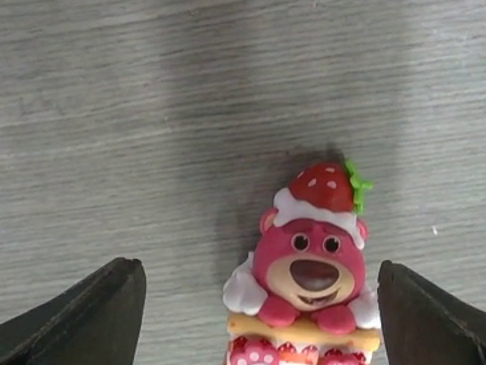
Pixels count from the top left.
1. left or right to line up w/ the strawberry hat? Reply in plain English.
That's right.
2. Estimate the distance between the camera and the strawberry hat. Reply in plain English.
Its depth is about 16.1 cm.
